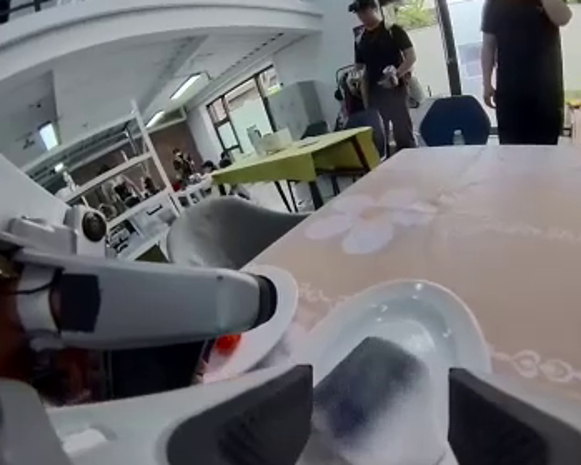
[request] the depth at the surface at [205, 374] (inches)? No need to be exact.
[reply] Around 8 inches
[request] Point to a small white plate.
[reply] [402, 304]
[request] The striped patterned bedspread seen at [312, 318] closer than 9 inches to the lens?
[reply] No striped patterned bedspread in this image
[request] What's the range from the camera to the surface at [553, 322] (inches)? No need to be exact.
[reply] Around 4 inches
